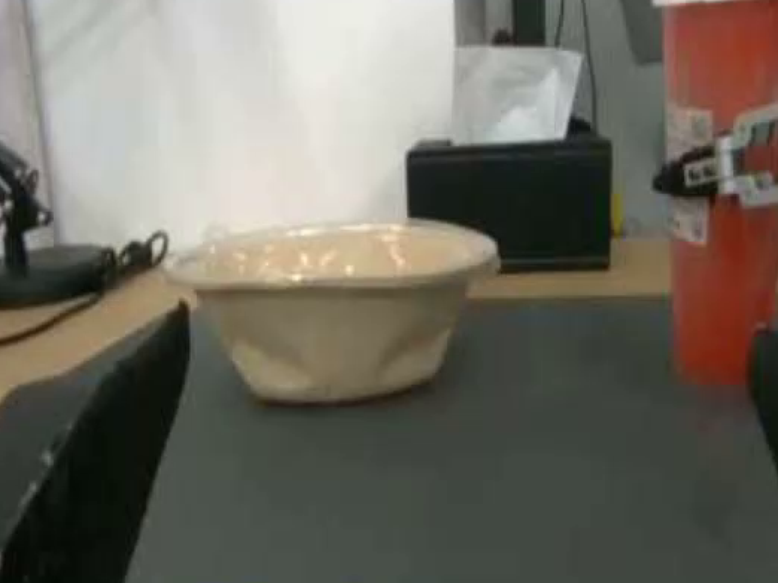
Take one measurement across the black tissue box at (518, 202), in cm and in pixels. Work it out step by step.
Physical size ≈ 19.6 cm
Edges: (408, 207), (611, 199)
Size in the image = √((611 − 408)² + (207 − 199)²) = 203 px
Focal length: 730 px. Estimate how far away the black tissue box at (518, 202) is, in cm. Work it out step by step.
Distance from the camera = focal length × physical size / size in the image = 730 × 19.6 / 203 = 70.5 cm
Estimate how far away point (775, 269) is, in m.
0.43
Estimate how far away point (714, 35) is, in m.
0.39
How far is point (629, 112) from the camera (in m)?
2.82
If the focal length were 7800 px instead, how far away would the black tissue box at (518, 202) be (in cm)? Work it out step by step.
Distance from the camera = focal length × physical size / size in the image = 7800 × 19.6 / 203 = 753.1 cm
